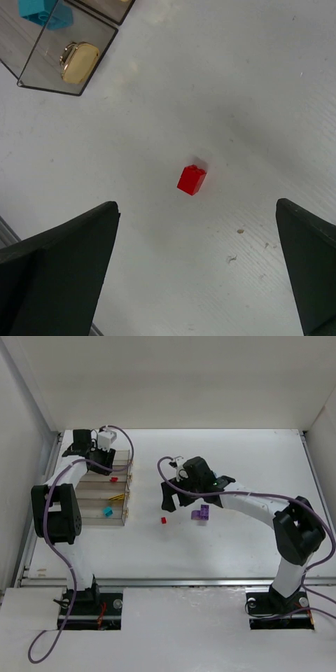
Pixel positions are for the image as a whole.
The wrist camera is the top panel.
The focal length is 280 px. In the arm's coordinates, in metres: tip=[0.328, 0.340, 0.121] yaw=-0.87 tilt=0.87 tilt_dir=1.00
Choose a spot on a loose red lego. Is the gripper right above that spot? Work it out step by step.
Loose red lego: at (191, 180)
Where the gripper would land: (236, 187)
Gap right in the image ≈ -0.035 m
Gap up in the image ≈ 0.006 m
Image right, in the arm's axes = (cos(yaw), sin(yaw)) = (cos(-0.87), sin(-0.87)) = (0.645, -0.764)
Image up, in the arm's axes = (-sin(yaw), cos(yaw)) = (0.764, 0.645)
Move = gap right * image right + gap up * image up = -0.035 * (0.645, -0.764) + 0.006 * (0.764, 0.645) = (-0.018, 0.031) m
Goal = tip + move = (0.328, 0.340) + (-0.018, 0.031) = (0.310, 0.371) m
Length of the move = sqrt((-0.018)^2 + 0.031^2) = 0.036 m
Lined up (within 0.02 m)? 0.036 >= 0.02, so no
